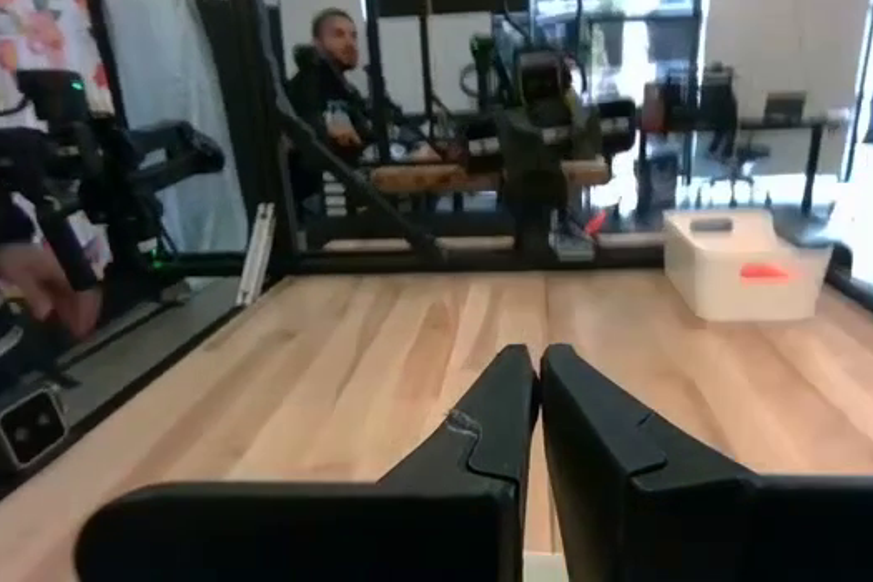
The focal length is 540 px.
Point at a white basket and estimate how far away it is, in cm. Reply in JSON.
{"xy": [749, 276], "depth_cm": 56.5}
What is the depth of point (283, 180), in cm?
74.8
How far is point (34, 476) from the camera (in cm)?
37.8
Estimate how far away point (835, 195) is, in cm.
422.6
